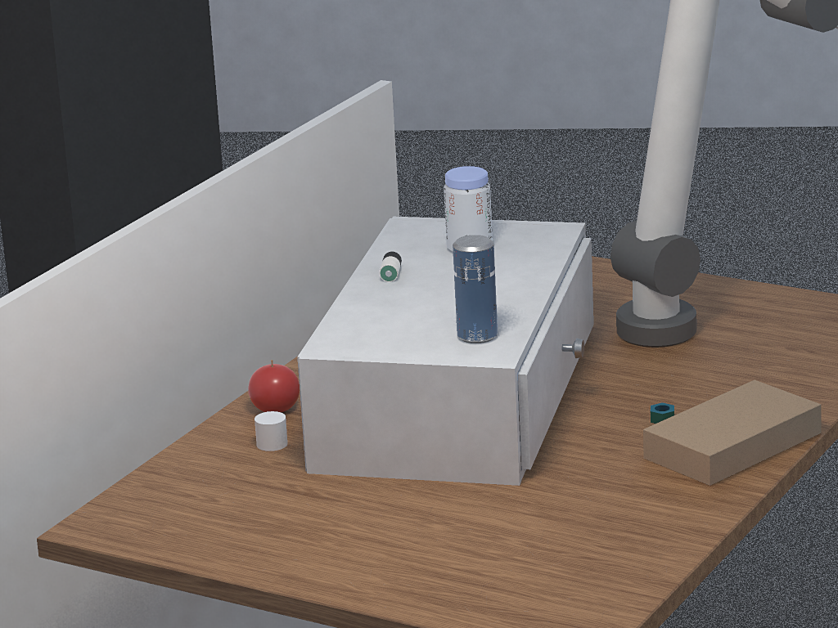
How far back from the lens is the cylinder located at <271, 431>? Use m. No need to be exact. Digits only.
3.7
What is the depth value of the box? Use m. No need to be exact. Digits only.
3.6
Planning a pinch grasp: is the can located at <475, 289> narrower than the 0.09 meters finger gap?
Yes
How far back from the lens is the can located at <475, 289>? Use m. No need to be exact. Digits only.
3.5
